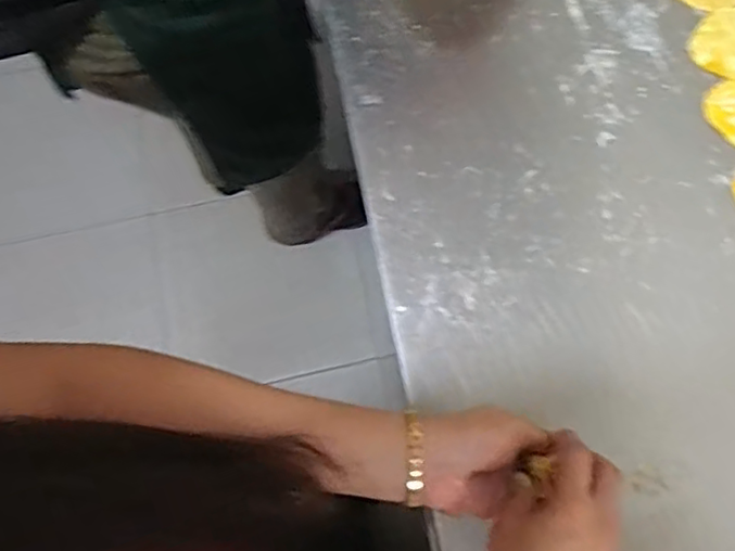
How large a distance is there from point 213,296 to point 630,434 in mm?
923

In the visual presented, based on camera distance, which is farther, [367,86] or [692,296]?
[367,86]

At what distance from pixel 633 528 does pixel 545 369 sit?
13.1 centimetres

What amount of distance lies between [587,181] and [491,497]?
0.274 meters

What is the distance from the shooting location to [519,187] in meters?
0.564

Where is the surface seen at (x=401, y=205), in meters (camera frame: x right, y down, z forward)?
(0.031, -0.059, 0.571)

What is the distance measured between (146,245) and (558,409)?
3.214 feet

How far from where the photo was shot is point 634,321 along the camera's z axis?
51.8cm

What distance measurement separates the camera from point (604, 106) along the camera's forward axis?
57.4 cm

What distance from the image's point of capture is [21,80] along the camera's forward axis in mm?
1436

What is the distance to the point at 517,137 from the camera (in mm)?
573

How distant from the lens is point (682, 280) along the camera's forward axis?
524 mm

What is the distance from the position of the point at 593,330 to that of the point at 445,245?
13.7 centimetres

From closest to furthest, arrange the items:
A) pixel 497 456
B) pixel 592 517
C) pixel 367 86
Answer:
pixel 592 517, pixel 497 456, pixel 367 86

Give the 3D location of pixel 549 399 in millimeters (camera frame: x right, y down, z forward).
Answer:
(142, 95, 514)

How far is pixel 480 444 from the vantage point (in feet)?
1.390

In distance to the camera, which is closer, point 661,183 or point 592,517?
point 592,517

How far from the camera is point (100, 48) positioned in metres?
0.582

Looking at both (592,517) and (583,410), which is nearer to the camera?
(592,517)

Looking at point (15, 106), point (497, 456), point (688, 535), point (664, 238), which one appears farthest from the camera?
point (15, 106)

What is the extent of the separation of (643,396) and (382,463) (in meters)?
0.222

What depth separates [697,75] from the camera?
0.573m

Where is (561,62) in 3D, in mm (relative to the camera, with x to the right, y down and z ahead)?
(176, -191, 587)
